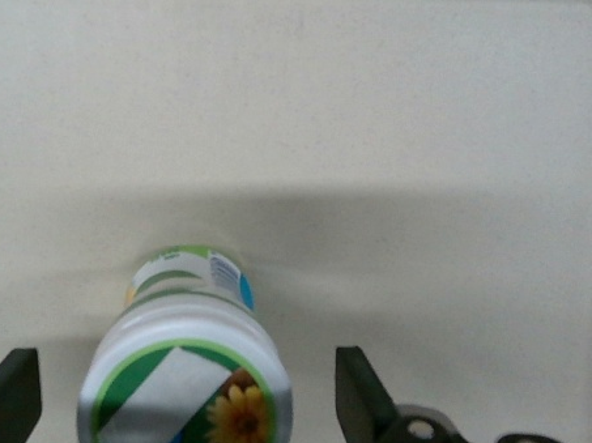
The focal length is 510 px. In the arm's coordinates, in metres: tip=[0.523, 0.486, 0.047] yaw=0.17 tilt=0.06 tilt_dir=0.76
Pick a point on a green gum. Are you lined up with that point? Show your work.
Green gum: at (186, 401)
Going straight down, the gripper lands at: (190, 351)
Error right in the image ≈ -0.001 m
Error up in the image ≈ 0.000 m
Image right, in the arm's axes = (cos(yaw), sin(yaw)) = (cos(0.17), sin(0.17)) = (0.986, 0.169)
Image up, in the arm's axes = (-sin(yaw), cos(yaw)) = (-0.169, 0.986)
Move = error right * image right + error up * image up = -0.001 * (0.986, 0.169) + 0.000 * (-0.169, 0.986) = (-0.001, 0.000) m
Target = tip + move = (0.523, 0.486) + (-0.001, 0.000) = (0.522, 0.486) m
Distance to move = sqrt((-0.001)^2 + 0.000^2) = 0.001 m
Lined up (within 0.02 m)? 0.001 < 0.02, so yes
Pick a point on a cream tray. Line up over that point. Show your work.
Cream tray: at (216, 99)
Going straight down, the gripper lands at: (190, 351)
Error right in the image ≈ 0.011 m
Error up in the image ≈ 0.079 m
Image right, in the arm's axes = (cos(yaw), sin(yaw)) = (cos(0.17), sin(0.17)) = (0.986, 0.169)
Image up, in the arm's axes = (-sin(yaw), cos(yaw)) = (-0.169, 0.986)
Move = error right * image right + error up * image up = 0.011 * (0.986, 0.169) + 0.079 * (-0.169, 0.986) = (-0.003, 0.080) m
Target = tip + move = (0.523, 0.486) + (-0.003, 0.080) = (0.520, 0.566) m
Distance to move = sqrt((-0.003)^2 + 0.080^2) = 0.080 m
Lined up already (within 0.02 m)? 0.080 >= 0.02, so no
